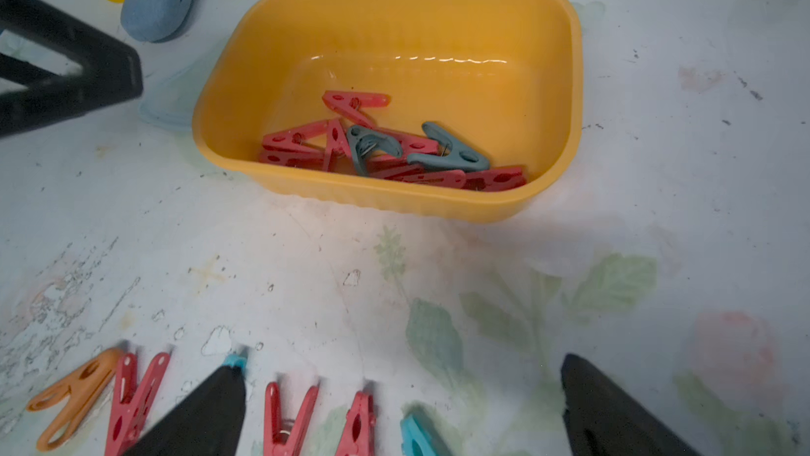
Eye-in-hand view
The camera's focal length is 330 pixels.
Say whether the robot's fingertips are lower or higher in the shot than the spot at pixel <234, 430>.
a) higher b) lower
a
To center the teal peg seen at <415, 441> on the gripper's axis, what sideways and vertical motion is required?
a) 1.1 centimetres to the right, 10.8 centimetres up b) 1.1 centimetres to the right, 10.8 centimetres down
b
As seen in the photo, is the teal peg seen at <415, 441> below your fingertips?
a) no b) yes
b
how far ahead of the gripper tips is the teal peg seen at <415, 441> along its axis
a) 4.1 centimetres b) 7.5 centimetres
a
